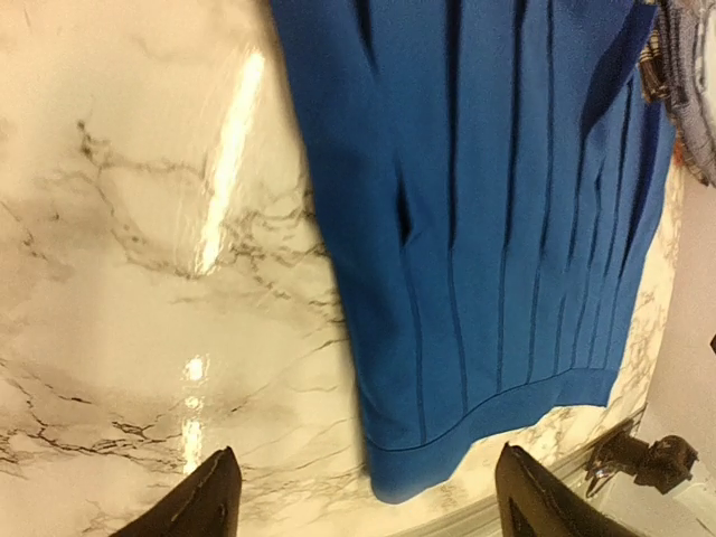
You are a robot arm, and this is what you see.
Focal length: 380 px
Operator: How much should the hand move up or down, in its own frame, to line up with the blue cloth at pixel (x=488, y=148), in millimeters? No need to be exact. Leave out the unit. Use signs: + is up.
Robot: 70
Operator: How far left/right must the TCP travel to sit in line with the blue cloth at pixel (x=488, y=148), in millimeters? No need to be exact. Leave out the unit. Positive means right.
Robot: 70
Operator: What is the depth gap between the gripper fingertips and the blue cloth at pixel (x=488, y=148), along the approach direction only, in millimeters? No need to be exact. Leave out the unit.
Robot: 153
